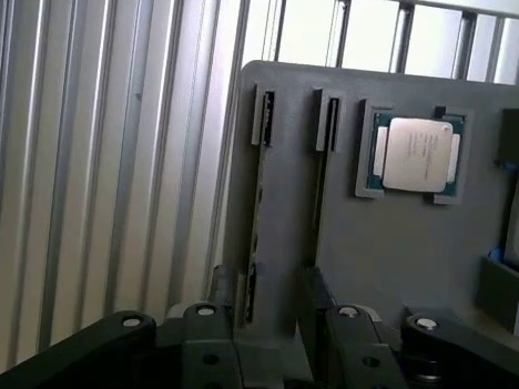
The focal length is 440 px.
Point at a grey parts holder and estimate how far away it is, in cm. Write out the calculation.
Position in the image: (393, 253)
Edges: (229, 195), (504, 221)
Apparent size = √((504 − 229)² + (221 − 195)²) = 276 px
True size ≈ 17.2 cm
Distance from the camera = focal length × true size ÷ apparent size = 440 × 17.2 ÷ 276 = 27.4 cm
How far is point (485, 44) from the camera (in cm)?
26.9
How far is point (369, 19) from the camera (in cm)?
26.7
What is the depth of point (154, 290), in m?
0.279
